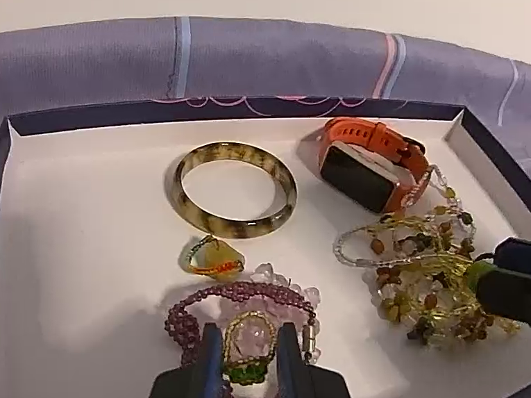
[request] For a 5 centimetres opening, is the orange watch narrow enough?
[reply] nope
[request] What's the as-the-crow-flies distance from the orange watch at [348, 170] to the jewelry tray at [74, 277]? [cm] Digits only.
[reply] 14.5
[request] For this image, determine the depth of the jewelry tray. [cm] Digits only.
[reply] 16.7
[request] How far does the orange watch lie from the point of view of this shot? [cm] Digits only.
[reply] 21.8
